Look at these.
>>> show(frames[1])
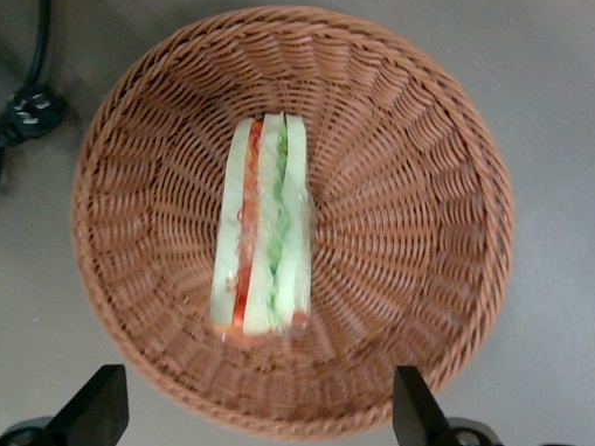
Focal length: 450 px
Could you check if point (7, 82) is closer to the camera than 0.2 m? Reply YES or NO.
NO.
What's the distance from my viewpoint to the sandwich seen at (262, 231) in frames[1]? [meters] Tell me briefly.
Around 0.288 m.
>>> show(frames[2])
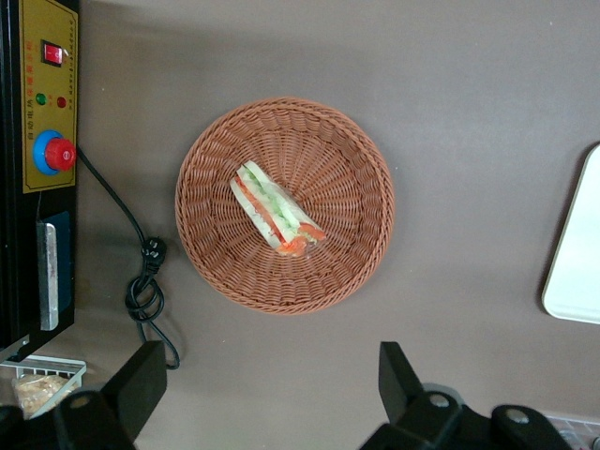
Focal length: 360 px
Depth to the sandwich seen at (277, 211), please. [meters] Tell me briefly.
About 0.478 m from the camera.
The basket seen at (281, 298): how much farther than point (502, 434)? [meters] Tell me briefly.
0.438 m.
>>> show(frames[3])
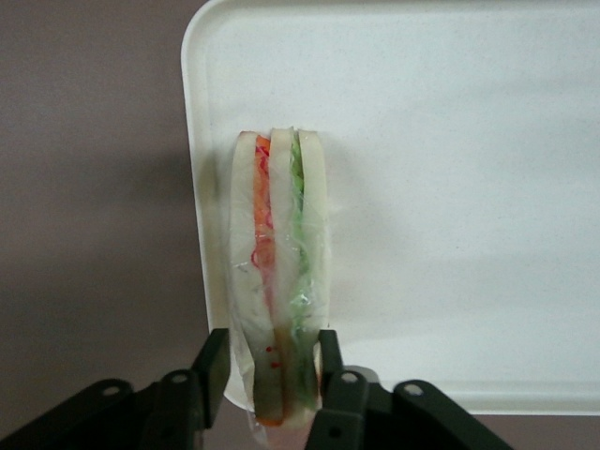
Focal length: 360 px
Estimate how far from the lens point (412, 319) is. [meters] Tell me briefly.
Maybe 0.250 m.
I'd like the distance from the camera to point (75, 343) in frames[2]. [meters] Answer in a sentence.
It's roughly 0.613 m from the lens.
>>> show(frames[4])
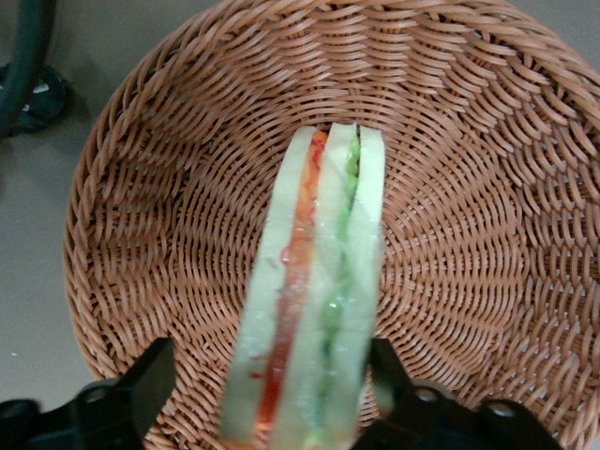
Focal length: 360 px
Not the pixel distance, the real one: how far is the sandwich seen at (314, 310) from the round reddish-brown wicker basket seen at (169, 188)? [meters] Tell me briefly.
Close to 0.119 m.
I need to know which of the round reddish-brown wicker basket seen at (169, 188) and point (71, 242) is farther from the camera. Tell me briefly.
The round reddish-brown wicker basket seen at (169, 188), by depth.
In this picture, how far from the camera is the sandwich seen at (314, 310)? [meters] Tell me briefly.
Roughly 0.163 m from the viewpoint.
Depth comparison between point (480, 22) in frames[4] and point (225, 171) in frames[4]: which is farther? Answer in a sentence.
I think point (225, 171) in frames[4].
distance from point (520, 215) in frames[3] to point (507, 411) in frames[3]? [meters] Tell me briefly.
~0.150 m
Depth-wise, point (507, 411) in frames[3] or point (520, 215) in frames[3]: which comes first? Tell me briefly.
Point (520, 215) in frames[3].
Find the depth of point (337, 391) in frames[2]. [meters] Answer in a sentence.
The depth is 0.607 m.
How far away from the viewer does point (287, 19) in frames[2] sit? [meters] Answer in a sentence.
That's 0.485 m.
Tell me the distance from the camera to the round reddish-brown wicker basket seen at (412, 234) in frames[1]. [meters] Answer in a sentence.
I'd say 0.328 m.
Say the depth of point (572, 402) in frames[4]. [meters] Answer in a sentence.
It's roughly 0.189 m from the lens.
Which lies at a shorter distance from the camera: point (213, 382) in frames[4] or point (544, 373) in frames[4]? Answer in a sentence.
It's point (544, 373) in frames[4].
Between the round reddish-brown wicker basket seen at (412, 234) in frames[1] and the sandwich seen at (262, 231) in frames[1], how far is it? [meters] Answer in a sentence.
The distance is about 0.112 m.
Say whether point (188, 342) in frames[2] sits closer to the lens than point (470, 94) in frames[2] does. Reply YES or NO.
NO.
